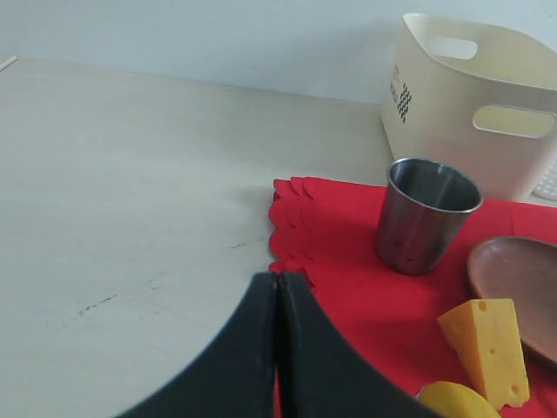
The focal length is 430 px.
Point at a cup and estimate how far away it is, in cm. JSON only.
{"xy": [426, 212], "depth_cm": 31.7}
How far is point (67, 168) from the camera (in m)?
0.435
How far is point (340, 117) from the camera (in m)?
0.614
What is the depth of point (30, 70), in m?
0.615
